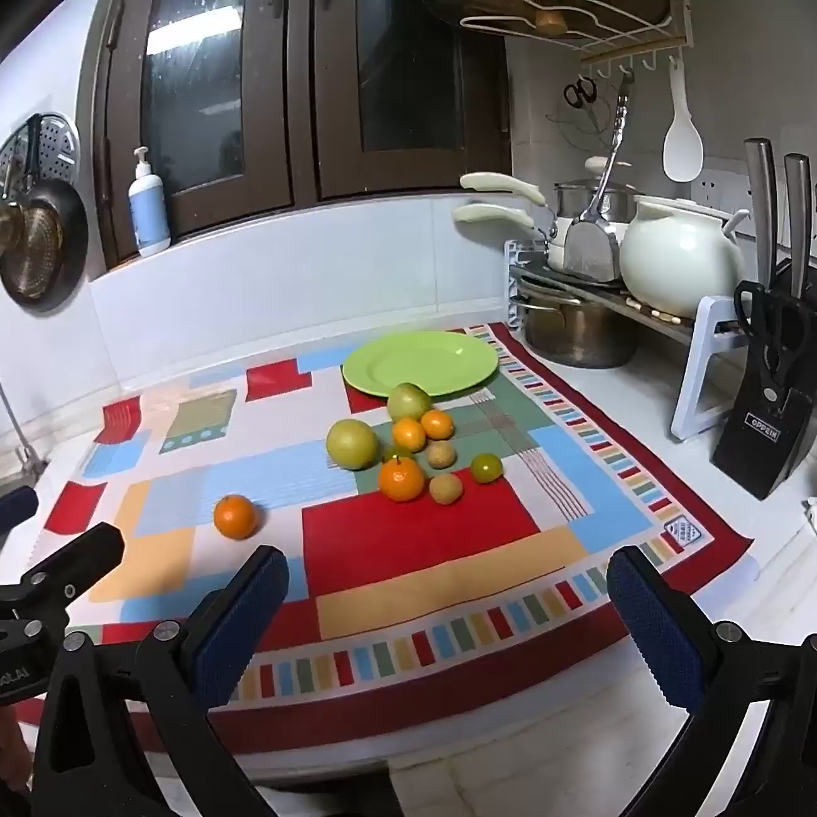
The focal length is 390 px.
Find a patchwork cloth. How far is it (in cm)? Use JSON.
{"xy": [443, 585], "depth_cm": 26.4}
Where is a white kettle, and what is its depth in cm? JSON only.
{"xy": [682, 258], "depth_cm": 31.3}
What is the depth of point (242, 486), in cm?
36.0
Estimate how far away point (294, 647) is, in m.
0.22
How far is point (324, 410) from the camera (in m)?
0.48
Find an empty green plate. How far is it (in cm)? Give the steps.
Pixel: (421, 363)
Edges: (342, 365), (498, 365)
Size in the image = 498 − 342 = 156 px
Actual size ≈ 22.4 cm
Distance = focal length × actual size / size in the image = 390 × 22.4 / 156 = 56.0 cm
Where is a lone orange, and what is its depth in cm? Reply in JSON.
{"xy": [235, 516], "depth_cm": 28.8}
